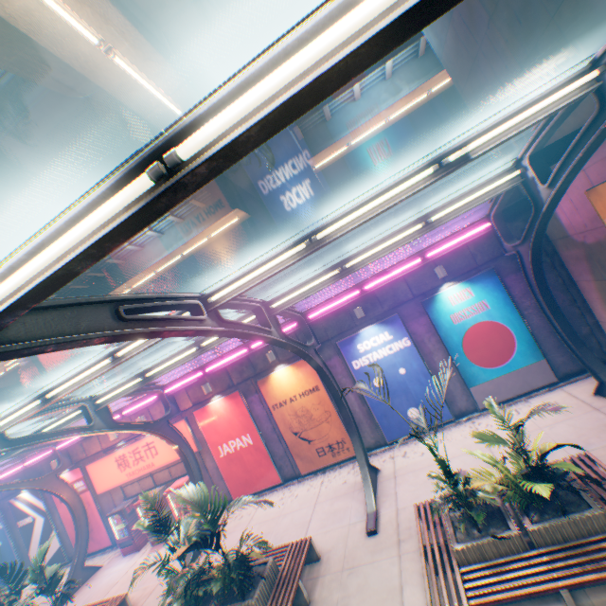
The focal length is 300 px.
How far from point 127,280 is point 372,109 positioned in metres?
18.4

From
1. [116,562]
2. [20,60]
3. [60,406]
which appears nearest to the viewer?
[20,60]

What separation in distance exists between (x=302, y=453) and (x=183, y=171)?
13.0 meters

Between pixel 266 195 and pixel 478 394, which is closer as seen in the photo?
pixel 478 394

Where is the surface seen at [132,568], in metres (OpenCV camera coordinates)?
(-7.14, 11.10, 12.66)

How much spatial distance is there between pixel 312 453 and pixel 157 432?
6.27 meters

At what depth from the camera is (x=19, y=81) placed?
1038 cm

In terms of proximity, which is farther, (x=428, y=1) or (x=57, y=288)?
(x=57, y=288)

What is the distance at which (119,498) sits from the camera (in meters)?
15.5

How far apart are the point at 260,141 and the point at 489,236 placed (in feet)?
36.8

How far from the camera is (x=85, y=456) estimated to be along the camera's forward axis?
15.9 meters

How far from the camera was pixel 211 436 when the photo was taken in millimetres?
13766

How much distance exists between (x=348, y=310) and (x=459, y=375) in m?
4.64

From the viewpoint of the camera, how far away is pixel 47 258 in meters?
2.06

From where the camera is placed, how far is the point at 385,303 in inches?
458

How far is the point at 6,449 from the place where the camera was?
25.6ft

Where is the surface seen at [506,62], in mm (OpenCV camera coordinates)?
(5357, -6356, 7992)

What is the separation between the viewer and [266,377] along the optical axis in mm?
12938

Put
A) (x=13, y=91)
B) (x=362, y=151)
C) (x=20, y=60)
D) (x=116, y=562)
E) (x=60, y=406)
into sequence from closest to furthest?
1. (x=20, y=60)
2. (x=60, y=406)
3. (x=13, y=91)
4. (x=116, y=562)
5. (x=362, y=151)

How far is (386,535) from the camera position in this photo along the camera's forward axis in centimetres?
774

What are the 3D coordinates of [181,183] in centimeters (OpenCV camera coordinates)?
(-72, -71, 179)

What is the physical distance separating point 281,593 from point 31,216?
16.9 meters
